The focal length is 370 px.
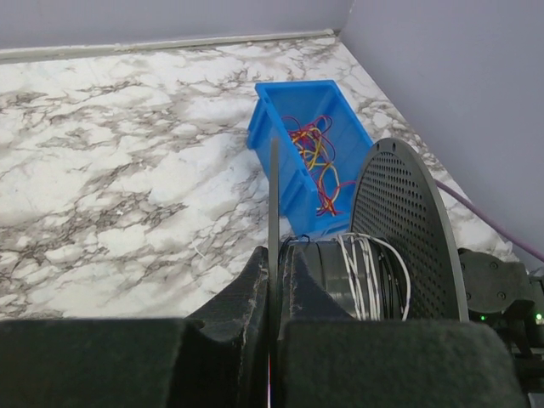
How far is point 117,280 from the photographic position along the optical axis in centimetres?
47.1

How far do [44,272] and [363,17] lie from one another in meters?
0.867

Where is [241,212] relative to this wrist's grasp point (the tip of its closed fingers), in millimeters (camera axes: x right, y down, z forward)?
(-49, -7, 426)

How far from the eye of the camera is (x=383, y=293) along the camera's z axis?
167mm

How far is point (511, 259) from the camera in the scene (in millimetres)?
702

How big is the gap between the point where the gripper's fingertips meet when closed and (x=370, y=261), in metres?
0.050

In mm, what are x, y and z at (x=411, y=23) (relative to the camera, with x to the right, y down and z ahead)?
(312, -404, 801)

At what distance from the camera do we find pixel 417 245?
153mm

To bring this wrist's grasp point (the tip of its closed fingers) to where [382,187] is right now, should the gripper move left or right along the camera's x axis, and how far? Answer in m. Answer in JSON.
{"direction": "right", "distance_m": 0.056}

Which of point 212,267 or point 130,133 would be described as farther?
point 130,133

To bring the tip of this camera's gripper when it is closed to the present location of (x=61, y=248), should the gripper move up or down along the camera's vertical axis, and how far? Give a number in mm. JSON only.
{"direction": "down", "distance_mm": 35}

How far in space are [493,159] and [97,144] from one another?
2.432 ft

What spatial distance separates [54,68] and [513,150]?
2.761ft

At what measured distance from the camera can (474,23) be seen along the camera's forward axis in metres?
0.691

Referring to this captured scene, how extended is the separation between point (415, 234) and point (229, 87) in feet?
2.042

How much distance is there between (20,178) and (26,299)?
0.168 m

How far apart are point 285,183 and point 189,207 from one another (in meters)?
0.148

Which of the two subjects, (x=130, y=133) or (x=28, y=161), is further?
(x=130, y=133)

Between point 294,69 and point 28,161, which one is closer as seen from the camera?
point 28,161

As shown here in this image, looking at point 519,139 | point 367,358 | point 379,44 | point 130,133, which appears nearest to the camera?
point 367,358

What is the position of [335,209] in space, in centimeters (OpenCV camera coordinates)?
(10.9, 1.0, 62.8)

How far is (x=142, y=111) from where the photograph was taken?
62.0cm

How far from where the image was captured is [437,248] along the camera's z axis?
13.7 cm

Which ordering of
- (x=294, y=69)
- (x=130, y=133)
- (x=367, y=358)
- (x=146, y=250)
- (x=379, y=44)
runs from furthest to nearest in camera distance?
(x=379, y=44) → (x=294, y=69) → (x=130, y=133) → (x=146, y=250) → (x=367, y=358)

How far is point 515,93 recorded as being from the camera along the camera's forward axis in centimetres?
66.6

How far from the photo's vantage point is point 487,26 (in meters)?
0.673

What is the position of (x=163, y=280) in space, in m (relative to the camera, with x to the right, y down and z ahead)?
(-0.140, 0.100, 0.487)
